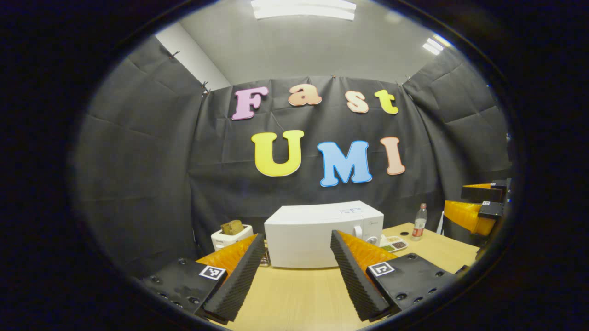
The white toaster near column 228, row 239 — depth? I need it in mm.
Approximately 495 mm.
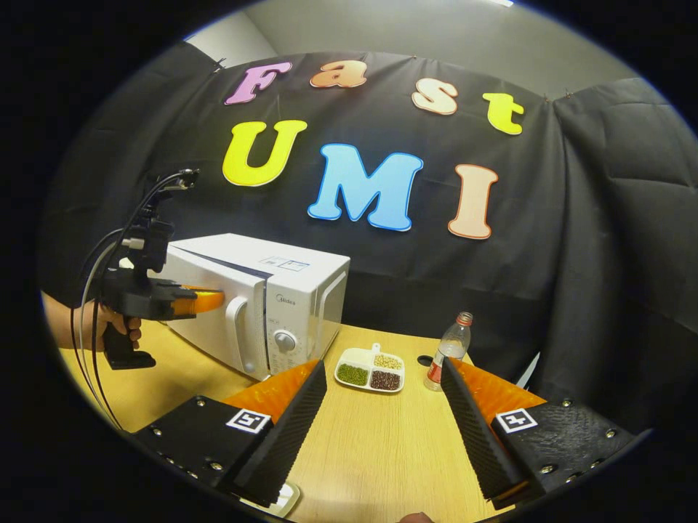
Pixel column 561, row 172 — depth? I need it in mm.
Approximately 545 mm.
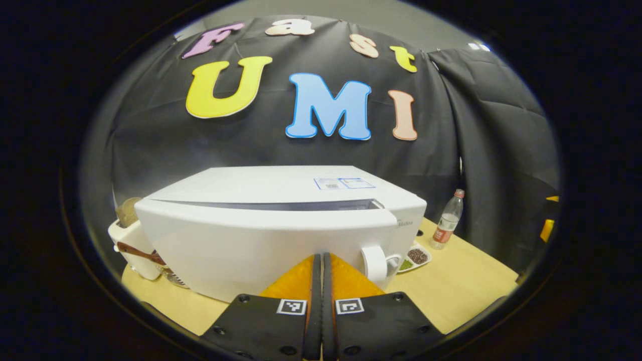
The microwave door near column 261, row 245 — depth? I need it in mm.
Approximately 137 mm.
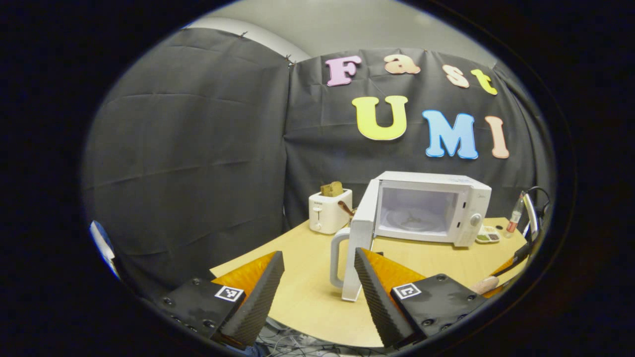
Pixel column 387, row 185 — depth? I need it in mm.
Approximately 494 mm.
